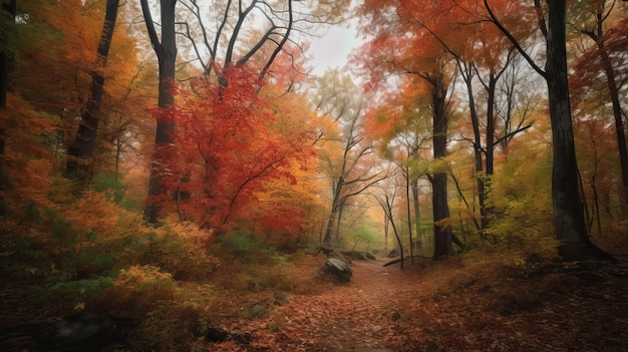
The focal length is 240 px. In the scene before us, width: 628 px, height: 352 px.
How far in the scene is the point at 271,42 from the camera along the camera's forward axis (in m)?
13.5

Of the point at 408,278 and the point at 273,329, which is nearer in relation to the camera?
the point at 273,329

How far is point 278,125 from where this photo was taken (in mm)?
12461

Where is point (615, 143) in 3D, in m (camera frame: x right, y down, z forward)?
(13.22, -1.41, 10.31)

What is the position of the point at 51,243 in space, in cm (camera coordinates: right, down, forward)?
(-404, 104, 362)

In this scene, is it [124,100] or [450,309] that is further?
[124,100]

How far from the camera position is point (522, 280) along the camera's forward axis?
4.65 meters

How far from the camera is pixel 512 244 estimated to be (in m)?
6.27

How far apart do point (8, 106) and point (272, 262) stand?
735cm

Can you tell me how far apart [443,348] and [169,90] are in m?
7.88

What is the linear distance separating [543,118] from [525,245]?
9.13 meters

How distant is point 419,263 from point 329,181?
9.58 meters

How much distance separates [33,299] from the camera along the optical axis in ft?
9.93

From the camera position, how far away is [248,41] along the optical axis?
511 inches

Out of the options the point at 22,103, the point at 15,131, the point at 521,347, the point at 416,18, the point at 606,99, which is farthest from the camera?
the point at 606,99

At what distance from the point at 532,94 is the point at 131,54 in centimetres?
1661

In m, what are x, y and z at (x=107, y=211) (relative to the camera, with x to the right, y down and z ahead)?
(-4.32, 0.74, 4.93)

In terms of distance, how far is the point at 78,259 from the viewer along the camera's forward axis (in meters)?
3.42

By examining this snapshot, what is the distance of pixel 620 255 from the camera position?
5027 mm

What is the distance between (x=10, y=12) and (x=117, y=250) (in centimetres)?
416

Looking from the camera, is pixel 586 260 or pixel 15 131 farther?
pixel 586 260

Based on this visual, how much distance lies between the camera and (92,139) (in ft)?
26.7

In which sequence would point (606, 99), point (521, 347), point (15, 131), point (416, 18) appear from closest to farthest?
point (521, 347)
point (15, 131)
point (416, 18)
point (606, 99)
